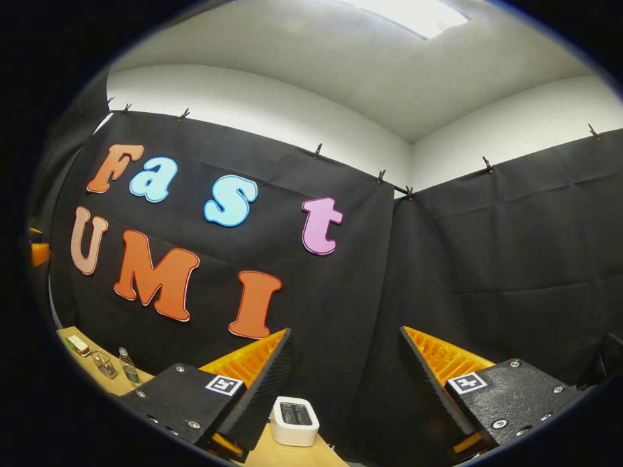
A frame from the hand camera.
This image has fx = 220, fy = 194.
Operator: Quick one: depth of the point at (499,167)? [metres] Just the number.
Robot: 0.586
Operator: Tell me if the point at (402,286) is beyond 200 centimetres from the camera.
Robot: No
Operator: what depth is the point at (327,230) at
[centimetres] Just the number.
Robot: 81.6
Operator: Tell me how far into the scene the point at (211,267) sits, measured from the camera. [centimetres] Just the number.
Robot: 64.7
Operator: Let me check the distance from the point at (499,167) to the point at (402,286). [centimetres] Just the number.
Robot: 72.6
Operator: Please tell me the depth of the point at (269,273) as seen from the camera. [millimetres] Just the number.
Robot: 715
